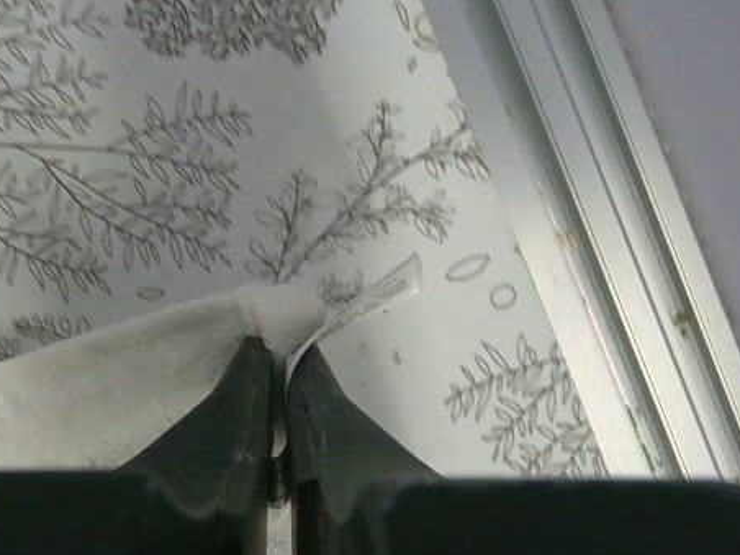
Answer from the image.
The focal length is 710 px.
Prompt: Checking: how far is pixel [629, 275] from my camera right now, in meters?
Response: ~0.208 m

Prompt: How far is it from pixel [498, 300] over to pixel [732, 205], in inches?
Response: ~3.4 in

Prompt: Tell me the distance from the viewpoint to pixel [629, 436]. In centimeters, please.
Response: ~20.5 cm

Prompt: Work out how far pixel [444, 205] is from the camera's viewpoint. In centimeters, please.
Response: ~17.4 cm

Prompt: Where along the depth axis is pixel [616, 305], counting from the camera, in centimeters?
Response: ~20.7 cm

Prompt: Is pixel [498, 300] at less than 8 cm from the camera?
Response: no

